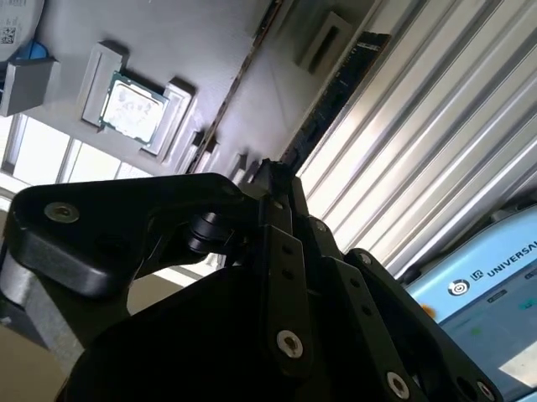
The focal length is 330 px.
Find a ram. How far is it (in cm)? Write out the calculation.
Position in the image: (336, 93)
Edges: (287, 164), (377, 33)
Size in pixels = sqrt((377 - 287)^2 + (164 - 33)^2) = 159 px
Real size: about 6.8 cm
Depth = focal length * real size / size in pixels = 330 * 6.8 / 159 = 14.1 cm
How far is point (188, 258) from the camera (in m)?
0.10
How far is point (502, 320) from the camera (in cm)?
30.3
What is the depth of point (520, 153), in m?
0.26
